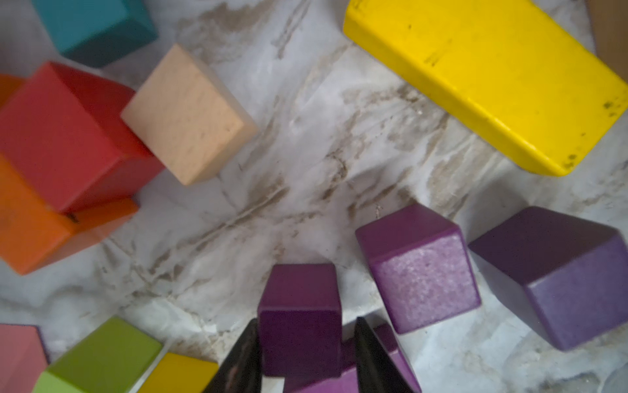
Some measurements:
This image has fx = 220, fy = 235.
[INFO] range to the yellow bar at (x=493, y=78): 6.8cm.
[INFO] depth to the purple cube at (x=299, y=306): 7.4cm.
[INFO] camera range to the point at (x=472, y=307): 7.5cm.
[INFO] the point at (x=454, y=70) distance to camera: 6.8cm.
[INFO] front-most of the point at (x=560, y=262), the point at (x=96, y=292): The point at (x=560, y=262).
